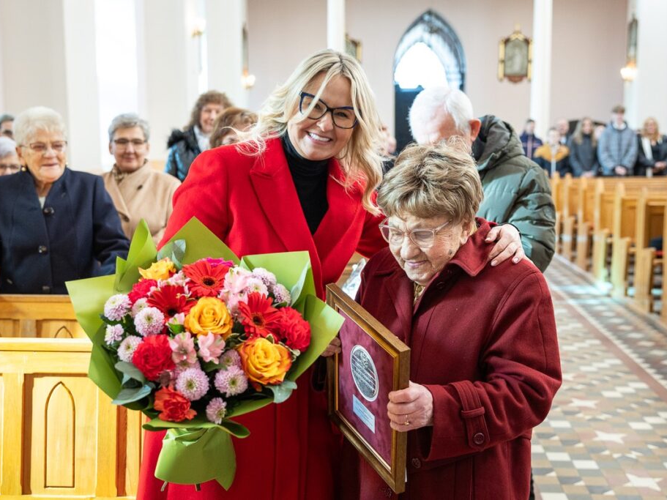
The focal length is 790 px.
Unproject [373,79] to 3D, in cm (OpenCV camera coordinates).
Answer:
(109, -470, 2163)

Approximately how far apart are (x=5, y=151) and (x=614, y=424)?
155 inches

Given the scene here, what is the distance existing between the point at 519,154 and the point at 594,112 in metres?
19.6

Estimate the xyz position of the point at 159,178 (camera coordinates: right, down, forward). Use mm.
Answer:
(-957, -390, 4329)

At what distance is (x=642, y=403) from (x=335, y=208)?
3694mm

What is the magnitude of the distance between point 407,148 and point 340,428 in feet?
2.23

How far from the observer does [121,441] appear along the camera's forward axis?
262cm

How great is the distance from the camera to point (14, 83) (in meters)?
6.16

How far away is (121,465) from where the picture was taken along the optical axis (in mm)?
2607

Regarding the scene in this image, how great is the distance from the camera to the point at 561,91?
70.7 feet

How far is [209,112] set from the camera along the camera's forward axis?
206 inches

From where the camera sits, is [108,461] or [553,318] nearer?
[553,318]

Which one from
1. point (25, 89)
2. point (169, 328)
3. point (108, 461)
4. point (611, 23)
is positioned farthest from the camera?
point (611, 23)

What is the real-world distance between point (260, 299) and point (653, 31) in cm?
1902

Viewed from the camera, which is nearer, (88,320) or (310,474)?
(88,320)

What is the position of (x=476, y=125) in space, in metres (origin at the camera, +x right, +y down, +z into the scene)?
(0.53, -0.46, 2.91)

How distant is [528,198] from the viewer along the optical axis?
3.08 m

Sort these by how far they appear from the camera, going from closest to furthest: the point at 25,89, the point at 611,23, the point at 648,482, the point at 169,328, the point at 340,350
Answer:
the point at 169,328 < the point at 340,350 < the point at 648,482 < the point at 25,89 < the point at 611,23

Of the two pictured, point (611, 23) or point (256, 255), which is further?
point (611, 23)

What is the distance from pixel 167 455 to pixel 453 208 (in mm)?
817

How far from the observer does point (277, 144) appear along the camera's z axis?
2.13 meters

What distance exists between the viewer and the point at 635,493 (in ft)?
12.1

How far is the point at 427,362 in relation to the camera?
1.77 m
